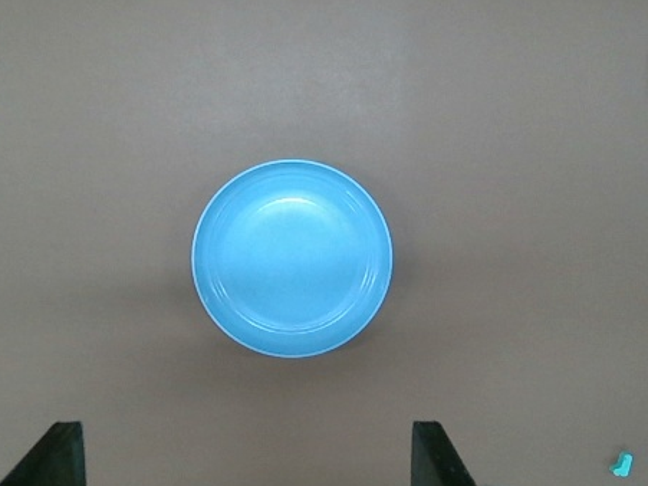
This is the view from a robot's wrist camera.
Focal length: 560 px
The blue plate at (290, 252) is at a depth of 56.5 cm.
